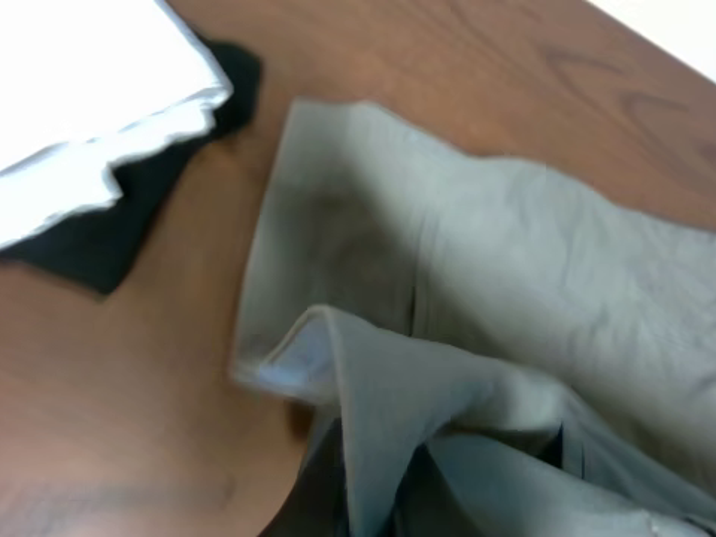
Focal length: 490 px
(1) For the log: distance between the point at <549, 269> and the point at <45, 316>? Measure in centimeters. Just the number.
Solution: 32.8
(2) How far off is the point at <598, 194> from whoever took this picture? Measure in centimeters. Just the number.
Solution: 40.9
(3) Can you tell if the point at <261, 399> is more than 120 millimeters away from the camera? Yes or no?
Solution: Yes
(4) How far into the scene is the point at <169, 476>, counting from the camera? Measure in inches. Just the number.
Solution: 9.7
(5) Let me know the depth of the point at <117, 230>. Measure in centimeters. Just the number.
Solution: 24.0
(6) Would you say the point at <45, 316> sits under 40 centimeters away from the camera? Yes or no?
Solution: Yes
